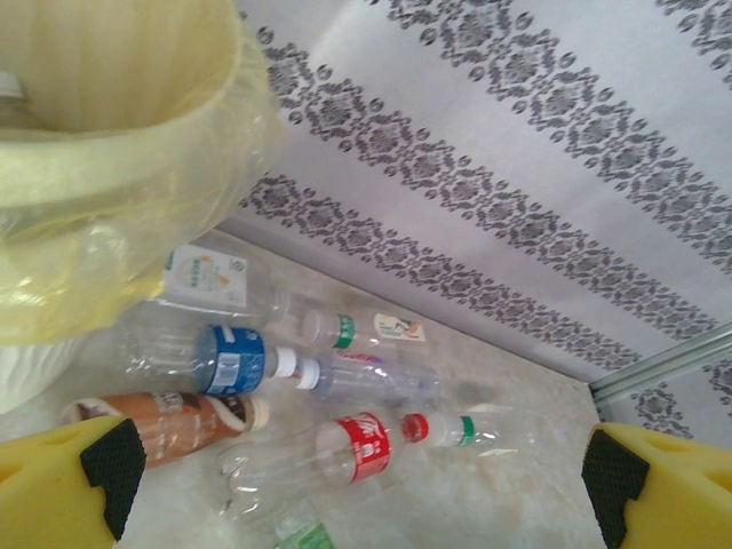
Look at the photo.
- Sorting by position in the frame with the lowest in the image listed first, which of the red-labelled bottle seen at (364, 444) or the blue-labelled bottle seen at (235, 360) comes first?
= the red-labelled bottle
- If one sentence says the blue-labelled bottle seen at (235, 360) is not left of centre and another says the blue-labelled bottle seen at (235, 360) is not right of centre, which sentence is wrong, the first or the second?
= the first
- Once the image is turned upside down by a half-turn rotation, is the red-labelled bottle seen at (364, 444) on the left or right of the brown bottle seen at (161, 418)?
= left
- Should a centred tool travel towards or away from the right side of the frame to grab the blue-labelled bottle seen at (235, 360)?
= away from
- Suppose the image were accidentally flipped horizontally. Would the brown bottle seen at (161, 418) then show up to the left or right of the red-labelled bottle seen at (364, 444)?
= right
